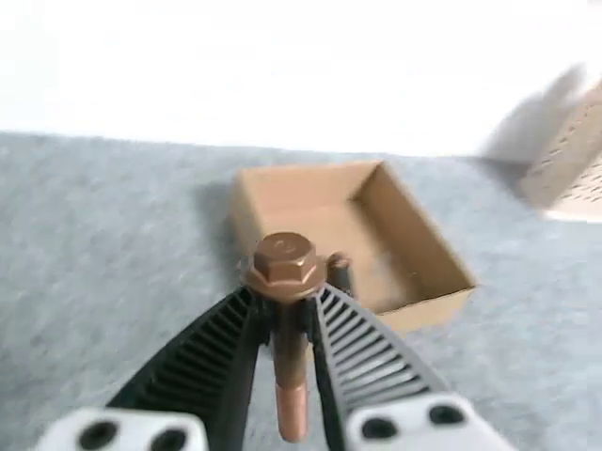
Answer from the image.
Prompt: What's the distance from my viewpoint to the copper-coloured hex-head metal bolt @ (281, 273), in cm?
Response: 10.9

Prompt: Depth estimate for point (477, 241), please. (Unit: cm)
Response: 46.0

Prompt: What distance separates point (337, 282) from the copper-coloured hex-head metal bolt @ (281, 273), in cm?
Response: 23.9

